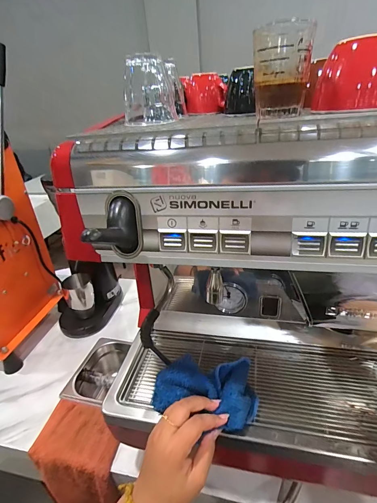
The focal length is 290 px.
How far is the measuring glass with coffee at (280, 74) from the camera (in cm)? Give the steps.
Opposite edges: (284, 19), (284, 116)
True span ≈ 9.6 cm
Span in pixels = 116 - 19 = 97 px
Distance from the camera = focal length * true span / span in pixels = 290 * 9.6 / 97 = 28.7 cm
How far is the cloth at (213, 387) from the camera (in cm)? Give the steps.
Opposite edges: (151, 398), (258, 398)
True span ≈ 14.2 cm
Span in pixels = 258 - 151 = 107 px
Distance from the camera = focal length * true span / span in pixels = 290 * 14.2 / 107 = 38.5 cm
